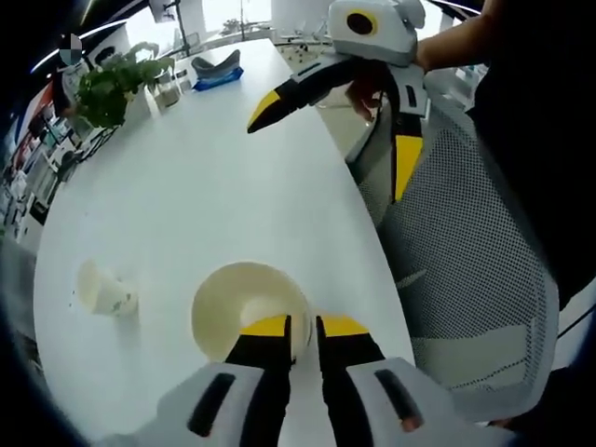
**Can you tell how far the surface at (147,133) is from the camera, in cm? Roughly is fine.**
39

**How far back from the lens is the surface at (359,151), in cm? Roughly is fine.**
28

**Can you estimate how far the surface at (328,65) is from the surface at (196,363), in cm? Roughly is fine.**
35

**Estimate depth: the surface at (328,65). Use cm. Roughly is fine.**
15

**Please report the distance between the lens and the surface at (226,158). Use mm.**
310

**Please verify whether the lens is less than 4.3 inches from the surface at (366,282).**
no

